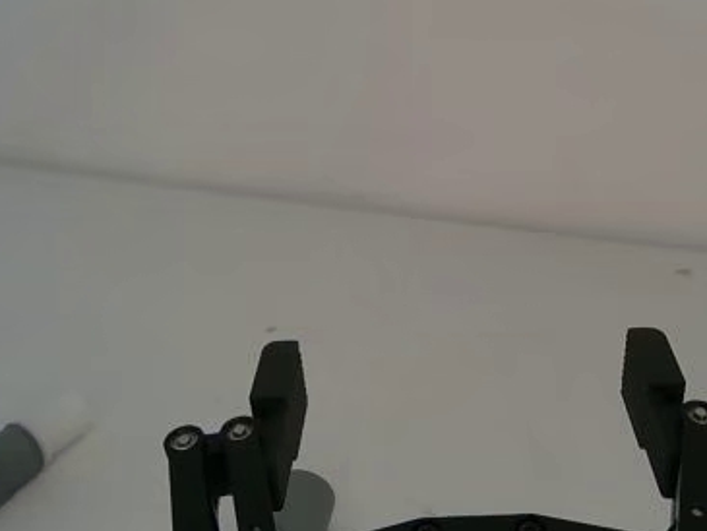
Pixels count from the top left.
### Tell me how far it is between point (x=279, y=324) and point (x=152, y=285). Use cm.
9.7

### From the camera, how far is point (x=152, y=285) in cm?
52.8

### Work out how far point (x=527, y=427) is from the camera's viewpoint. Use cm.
42.1

